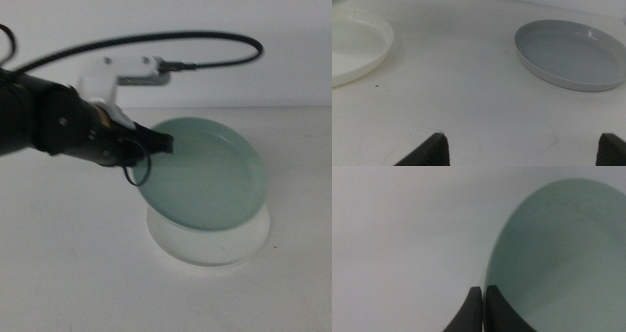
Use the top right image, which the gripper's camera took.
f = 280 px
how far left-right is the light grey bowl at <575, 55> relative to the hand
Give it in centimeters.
right 9.9 centimeters
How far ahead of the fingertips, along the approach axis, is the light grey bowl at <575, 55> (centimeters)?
33.8 centimeters
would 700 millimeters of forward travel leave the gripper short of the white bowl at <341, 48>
nope
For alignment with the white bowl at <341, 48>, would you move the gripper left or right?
left
